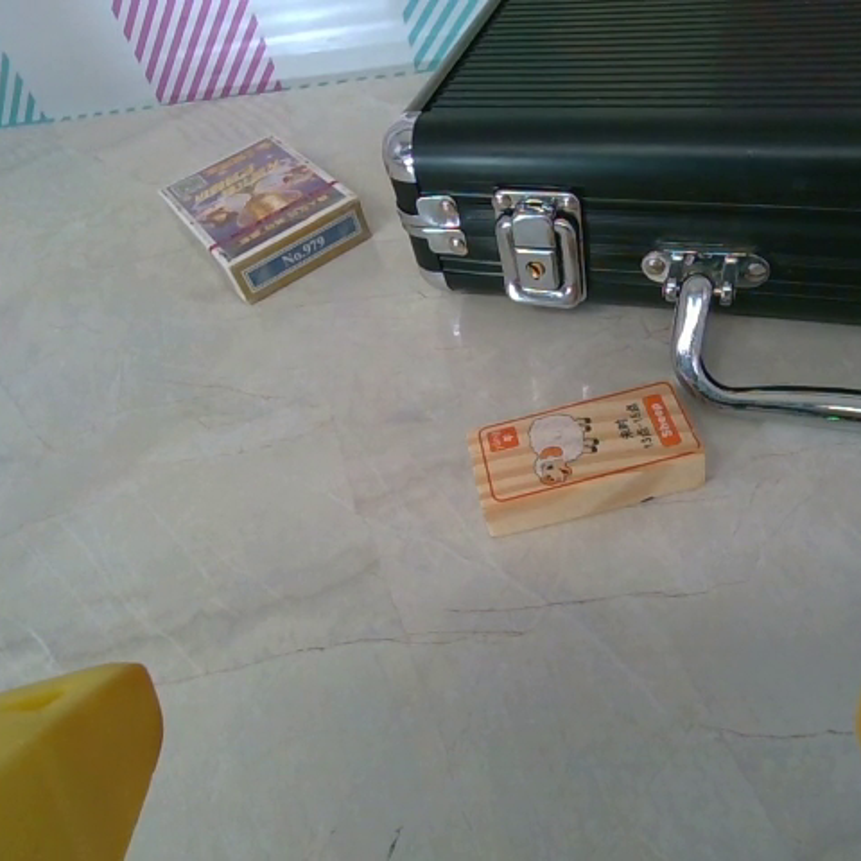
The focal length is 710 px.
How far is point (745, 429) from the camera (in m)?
0.201
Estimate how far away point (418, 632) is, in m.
0.179
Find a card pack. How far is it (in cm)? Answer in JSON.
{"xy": [264, 216], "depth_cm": 28.6}
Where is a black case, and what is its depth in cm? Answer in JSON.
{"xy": [772, 162], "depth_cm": 18.3}
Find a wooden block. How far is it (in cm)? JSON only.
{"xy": [587, 460], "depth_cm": 18.7}
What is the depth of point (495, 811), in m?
0.150
